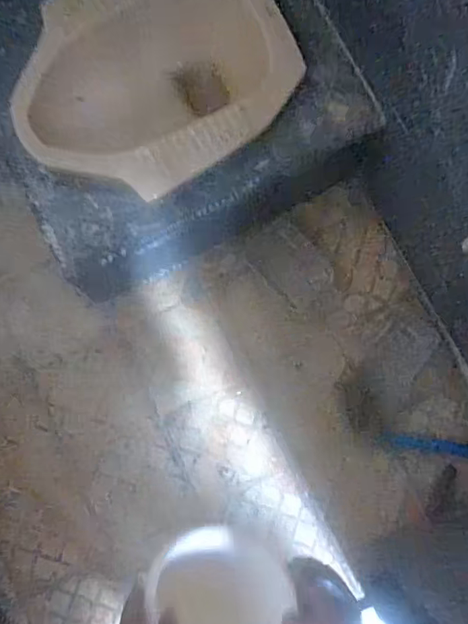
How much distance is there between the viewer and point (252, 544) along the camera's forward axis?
3.335 feet

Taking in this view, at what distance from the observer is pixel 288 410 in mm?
1073

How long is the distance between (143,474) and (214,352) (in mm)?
292

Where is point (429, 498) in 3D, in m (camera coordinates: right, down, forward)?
(0.392, 0.377, 1.031)

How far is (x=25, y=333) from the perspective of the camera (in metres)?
1.09

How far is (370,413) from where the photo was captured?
1075 mm

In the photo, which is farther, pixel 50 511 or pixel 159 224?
pixel 50 511

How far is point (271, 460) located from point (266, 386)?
153 mm

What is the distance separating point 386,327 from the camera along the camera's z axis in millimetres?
1091

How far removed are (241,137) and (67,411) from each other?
0.64 meters

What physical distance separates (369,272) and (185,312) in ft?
1.30

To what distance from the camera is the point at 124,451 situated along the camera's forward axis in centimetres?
104.5

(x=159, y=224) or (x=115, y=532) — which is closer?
(x=159, y=224)

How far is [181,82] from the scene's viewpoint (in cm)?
103.3

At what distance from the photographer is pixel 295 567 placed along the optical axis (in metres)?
1.01

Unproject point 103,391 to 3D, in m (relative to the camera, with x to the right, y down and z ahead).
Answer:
(-0.275, 0.169, 1.067)

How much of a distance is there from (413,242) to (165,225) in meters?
0.49

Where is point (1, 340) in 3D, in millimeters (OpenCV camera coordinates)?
(-498, 62, 1084)

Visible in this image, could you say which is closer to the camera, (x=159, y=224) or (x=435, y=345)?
(x=159, y=224)

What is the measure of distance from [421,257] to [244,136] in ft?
1.42

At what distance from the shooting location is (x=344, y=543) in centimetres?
102.1
